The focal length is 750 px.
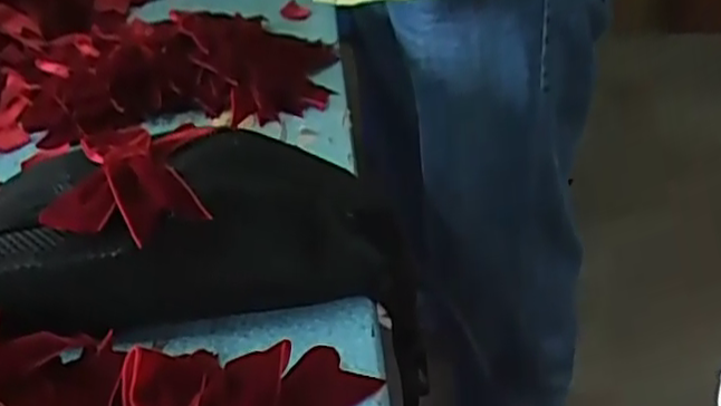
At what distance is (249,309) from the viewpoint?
0.439 metres

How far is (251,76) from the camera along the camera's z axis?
2.135ft

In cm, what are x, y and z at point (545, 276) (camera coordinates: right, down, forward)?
(22.8, 9.0, 92.5)

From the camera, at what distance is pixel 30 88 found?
684 mm

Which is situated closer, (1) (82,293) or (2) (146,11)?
(1) (82,293)

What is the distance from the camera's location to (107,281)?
0.409 m

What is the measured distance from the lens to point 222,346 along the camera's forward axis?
0.427 m

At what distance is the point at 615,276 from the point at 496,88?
86.8 centimetres

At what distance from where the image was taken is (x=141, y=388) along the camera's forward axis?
0.334m

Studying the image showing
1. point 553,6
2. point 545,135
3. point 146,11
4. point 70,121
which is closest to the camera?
point 70,121

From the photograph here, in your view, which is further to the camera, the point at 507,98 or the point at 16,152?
the point at 507,98

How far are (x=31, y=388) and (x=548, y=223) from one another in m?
0.658

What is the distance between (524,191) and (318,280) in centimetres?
40.9

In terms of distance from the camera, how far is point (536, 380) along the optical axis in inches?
40.62

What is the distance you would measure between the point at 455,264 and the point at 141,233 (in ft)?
1.503

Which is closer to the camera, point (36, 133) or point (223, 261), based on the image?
point (223, 261)

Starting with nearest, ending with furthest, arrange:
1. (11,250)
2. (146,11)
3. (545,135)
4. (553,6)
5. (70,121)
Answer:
(11,250) → (70,121) → (553,6) → (545,135) → (146,11)

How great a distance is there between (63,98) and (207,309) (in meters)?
0.319

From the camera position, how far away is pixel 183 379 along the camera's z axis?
1.179 feet

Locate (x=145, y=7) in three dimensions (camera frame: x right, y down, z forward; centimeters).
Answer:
(-25.9, -23.6, 90.3)

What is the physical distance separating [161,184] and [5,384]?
12.9 centimetres

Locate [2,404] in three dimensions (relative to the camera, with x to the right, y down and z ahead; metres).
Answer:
(-0.148, 0.084, 0.311)

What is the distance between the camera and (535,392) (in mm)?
1043
